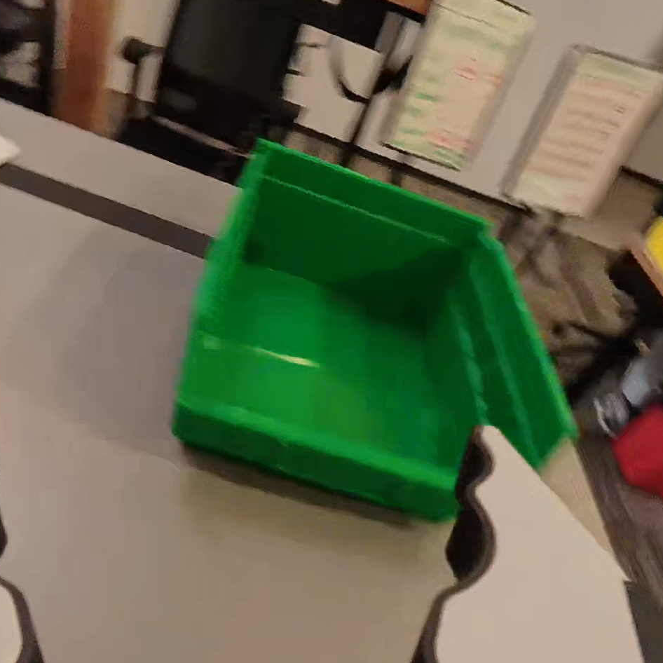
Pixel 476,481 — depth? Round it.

0.1 m

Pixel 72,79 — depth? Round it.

2.7 m

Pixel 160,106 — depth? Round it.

2.3 m

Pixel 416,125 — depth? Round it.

1.5 m

